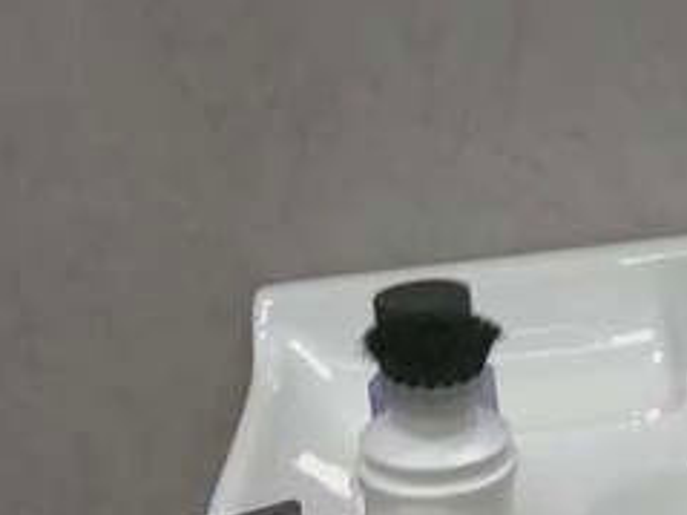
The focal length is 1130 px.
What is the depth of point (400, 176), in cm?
59.2
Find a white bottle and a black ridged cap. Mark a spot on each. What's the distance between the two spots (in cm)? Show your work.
White bottle: pixel (435, 464), depth: about 25.8 cm
Black ridged cap: pixel (429, 340), depth: about 26.3 cm
Difference in the image plane: about 2.8 cm
Depth difference = 26.3 - 25.8 = 0.5 cm
Straight-line distance = sqrt(difference in the image plane^2 + depth difference^2) = sqrt(2.8^2 + 0.5^2) = 2.8 cm
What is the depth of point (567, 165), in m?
0.599
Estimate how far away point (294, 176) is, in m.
0.587
